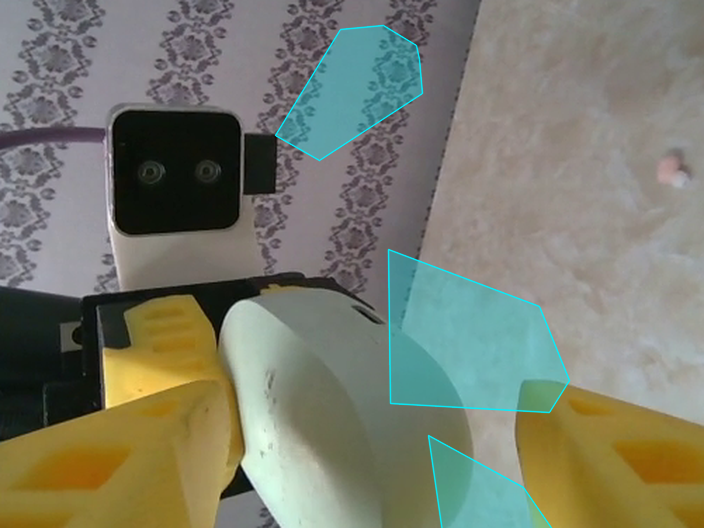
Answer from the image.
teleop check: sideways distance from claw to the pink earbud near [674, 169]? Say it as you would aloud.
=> Right twenty-two centimetres
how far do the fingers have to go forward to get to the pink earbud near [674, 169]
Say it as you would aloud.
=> Twenty-nine centimetres
